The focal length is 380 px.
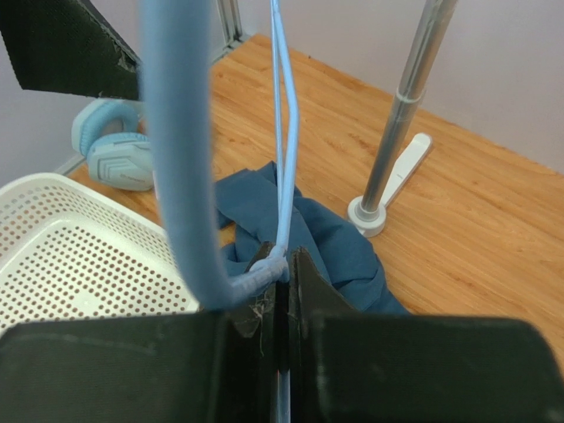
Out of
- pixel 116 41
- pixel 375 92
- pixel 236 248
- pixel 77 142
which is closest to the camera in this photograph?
pixel 116 41

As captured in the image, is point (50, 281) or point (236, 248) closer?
point (236, 248)

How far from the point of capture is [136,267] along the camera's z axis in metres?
0.55

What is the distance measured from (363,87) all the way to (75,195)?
0.54 meters

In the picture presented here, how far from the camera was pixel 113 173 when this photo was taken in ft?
1.88

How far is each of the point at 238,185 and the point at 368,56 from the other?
360 mm

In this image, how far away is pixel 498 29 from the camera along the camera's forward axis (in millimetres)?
510

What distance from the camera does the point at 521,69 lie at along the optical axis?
1.728 feet

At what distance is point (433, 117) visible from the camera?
67.5 centimetres

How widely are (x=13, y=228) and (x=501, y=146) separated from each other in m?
0.79

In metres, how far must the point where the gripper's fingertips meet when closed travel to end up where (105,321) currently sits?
0.12

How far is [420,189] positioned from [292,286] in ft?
1.79

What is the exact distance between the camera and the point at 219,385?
3.6 cm

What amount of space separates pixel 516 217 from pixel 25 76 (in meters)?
0.61

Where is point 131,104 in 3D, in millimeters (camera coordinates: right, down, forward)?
(-258, -185, 653)

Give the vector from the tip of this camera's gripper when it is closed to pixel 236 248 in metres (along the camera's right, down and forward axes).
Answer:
(-0.062, 0.032, 0.354)

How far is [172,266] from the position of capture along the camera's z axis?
543mm

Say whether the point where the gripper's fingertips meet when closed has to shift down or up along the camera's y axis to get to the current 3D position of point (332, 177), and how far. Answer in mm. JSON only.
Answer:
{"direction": "up", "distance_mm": 73}

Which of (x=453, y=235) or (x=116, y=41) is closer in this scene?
(x=116, y=41)

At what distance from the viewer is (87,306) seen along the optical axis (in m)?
0.53

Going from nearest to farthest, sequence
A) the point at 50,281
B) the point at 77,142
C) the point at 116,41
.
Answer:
the point at 116,41, the point at 50,281, the point at 77,142

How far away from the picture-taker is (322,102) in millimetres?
714

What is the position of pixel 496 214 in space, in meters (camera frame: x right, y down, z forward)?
(0.324, 0.005, 0.565)

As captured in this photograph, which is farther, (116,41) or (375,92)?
(375,92)

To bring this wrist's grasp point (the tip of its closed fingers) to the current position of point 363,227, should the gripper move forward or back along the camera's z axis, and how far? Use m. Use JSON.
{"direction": "forward", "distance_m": 0.389}

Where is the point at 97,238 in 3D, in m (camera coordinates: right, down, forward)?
(-0.283, 0.041, 0.583)

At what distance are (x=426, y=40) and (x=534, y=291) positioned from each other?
390mm
